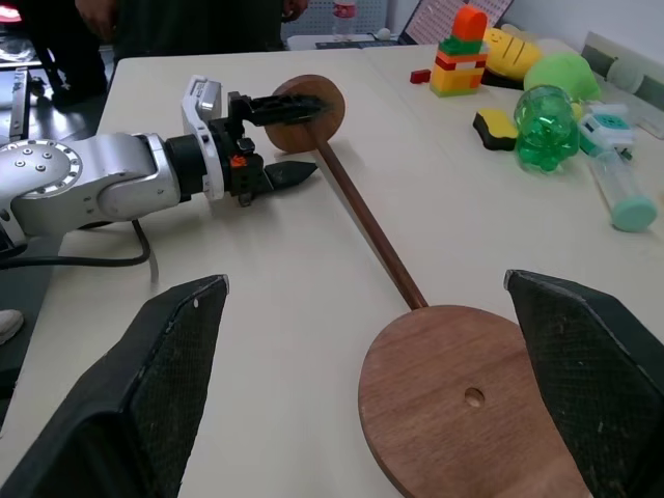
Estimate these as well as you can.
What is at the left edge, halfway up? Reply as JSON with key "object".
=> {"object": "robot arm"}
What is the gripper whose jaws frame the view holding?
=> It doesn't appear to be holding anything, though its right jaw is right by a round wooden disc.
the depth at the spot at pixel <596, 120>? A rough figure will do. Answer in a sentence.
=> It's about 50 cm away.
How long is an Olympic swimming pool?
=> An Olympic swimming pool is 50 metres long.
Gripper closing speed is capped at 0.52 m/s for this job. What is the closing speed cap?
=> 0.52 m/s
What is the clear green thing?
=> It looks like a translucent green plastic bottle or toy.
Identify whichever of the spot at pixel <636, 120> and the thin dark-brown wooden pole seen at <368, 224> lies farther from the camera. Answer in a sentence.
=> The spot at pixel <636, 120>, it's more distant.
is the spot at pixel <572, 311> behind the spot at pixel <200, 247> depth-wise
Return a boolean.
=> False
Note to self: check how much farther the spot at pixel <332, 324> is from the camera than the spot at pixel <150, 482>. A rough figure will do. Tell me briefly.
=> Roughly 24 cm.
